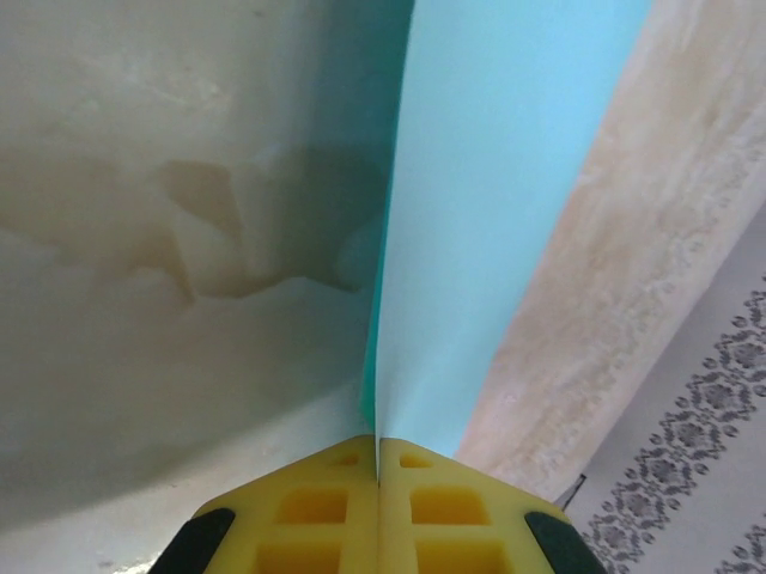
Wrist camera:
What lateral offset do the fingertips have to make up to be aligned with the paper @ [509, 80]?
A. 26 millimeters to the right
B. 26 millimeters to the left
A
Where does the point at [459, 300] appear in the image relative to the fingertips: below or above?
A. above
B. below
A
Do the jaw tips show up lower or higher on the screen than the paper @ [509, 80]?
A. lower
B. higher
A
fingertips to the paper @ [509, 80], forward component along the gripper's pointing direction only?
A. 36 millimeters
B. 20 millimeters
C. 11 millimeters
A
